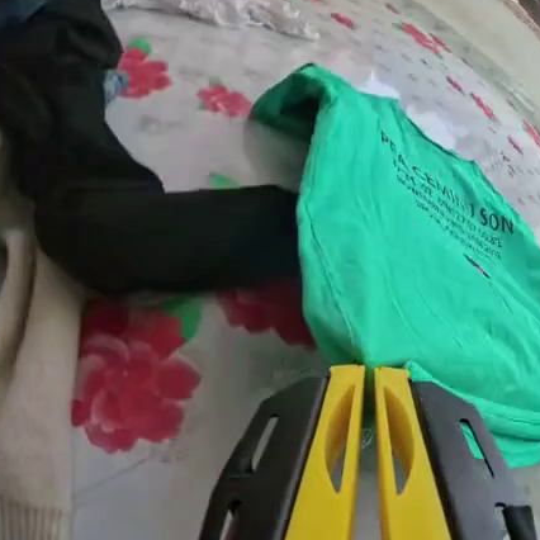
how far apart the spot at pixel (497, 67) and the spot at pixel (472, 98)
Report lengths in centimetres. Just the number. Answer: 80.0
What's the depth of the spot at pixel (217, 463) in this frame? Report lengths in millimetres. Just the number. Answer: 261
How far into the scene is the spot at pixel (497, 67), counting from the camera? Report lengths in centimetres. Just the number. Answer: 156.5
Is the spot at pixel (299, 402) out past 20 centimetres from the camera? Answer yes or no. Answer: No
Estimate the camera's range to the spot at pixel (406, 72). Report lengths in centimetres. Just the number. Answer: 90.7
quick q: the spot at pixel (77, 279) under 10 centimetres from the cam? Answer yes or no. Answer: No
